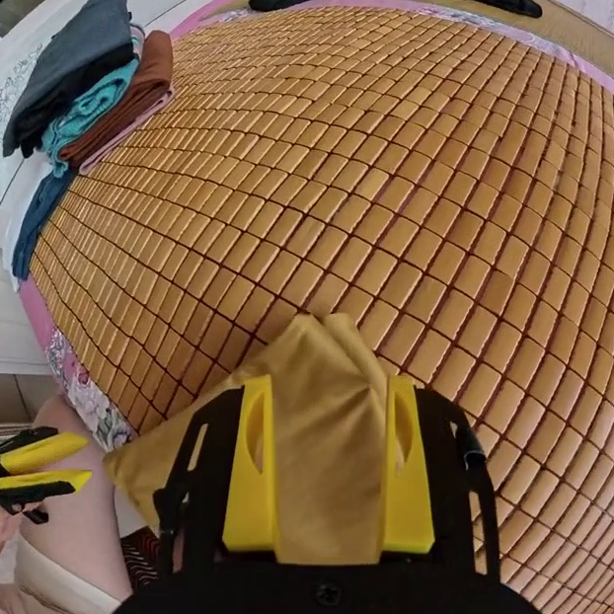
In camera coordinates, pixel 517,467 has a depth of 15 centimeters.
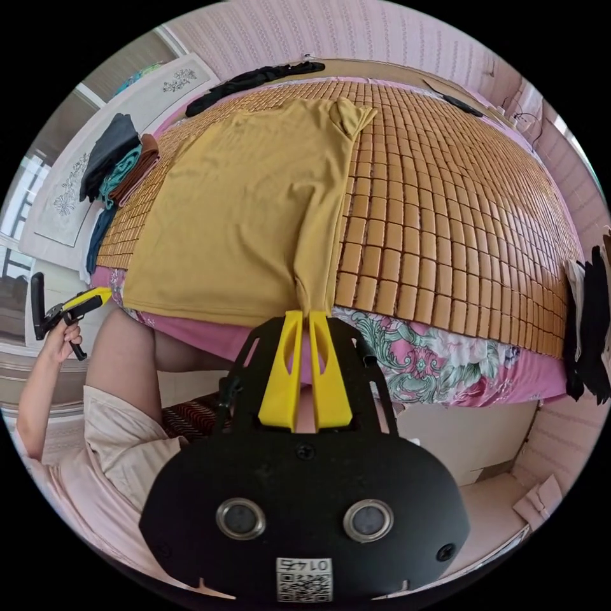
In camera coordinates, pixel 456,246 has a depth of 18 centimeters.
